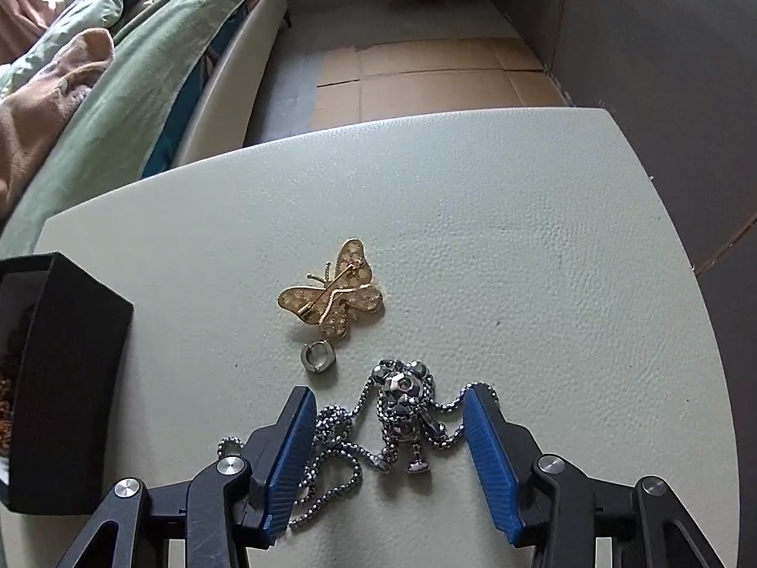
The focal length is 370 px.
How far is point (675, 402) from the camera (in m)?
0.11
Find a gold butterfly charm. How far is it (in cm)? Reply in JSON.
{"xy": [326, 305], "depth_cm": 14.3}
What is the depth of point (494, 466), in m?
0.08
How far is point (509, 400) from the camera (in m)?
0.12
